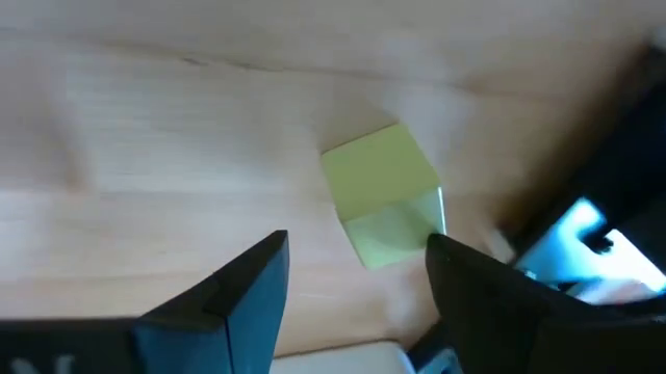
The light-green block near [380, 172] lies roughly 2.5 centimeters from the fingertips.
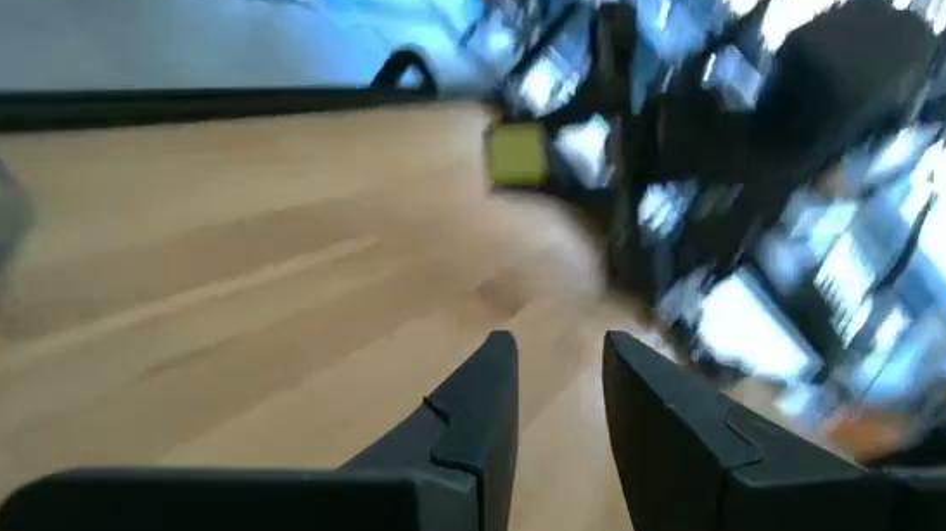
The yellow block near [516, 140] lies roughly 25.1 centimeters from the fingertips.
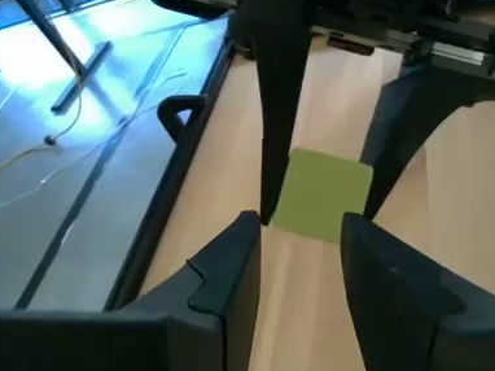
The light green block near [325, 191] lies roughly 4.9 centimeters from the fingertips.
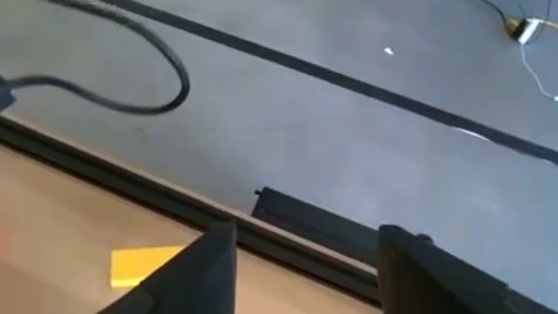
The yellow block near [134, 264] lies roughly 32.6 centimeters from the fingertips.
